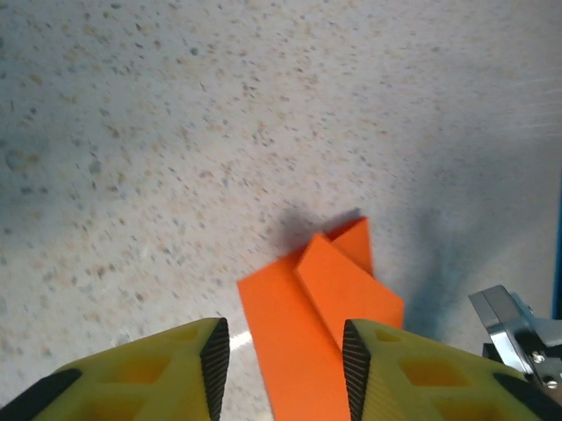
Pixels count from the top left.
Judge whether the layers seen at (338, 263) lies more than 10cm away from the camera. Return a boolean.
true
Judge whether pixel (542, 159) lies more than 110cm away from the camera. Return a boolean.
false
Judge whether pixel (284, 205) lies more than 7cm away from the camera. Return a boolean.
true
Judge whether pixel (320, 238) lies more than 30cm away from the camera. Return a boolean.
false
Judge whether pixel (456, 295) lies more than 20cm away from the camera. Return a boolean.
true
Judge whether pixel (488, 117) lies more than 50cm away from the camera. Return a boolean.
false
